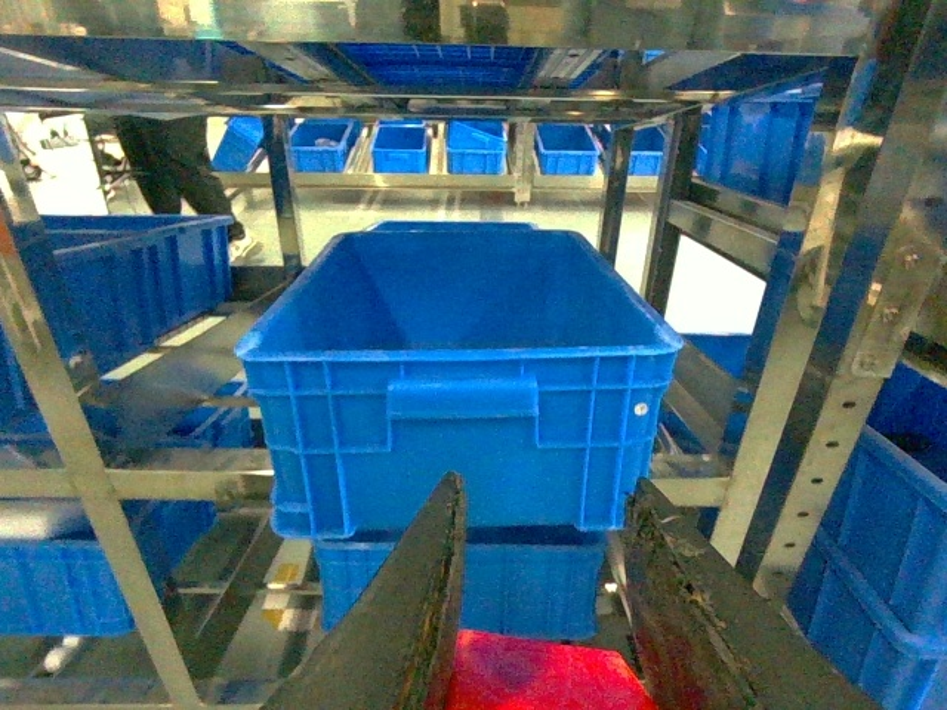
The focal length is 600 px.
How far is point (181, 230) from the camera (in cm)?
101.4
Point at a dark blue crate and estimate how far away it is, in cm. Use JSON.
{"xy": [460, 385], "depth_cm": 41.1}
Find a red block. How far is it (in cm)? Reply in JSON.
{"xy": [533, 672], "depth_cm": 8.4}
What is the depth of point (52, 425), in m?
0.543
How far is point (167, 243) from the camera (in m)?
0.971
